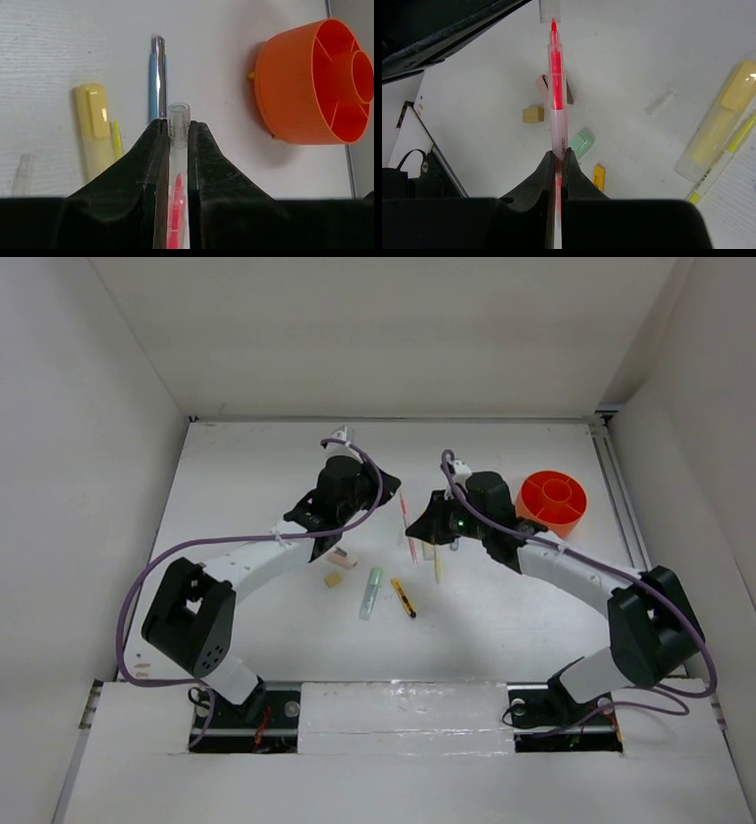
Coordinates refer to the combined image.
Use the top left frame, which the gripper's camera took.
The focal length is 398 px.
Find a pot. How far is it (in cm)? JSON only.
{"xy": [291, 85], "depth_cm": 43.3}
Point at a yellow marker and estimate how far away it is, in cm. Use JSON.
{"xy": [93, 131], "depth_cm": 31.6}
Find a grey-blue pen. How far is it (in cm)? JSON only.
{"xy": [156, 75], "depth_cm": 38.1}
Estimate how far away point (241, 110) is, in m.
0.473
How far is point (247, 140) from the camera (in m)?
0.473
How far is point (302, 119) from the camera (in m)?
0.436
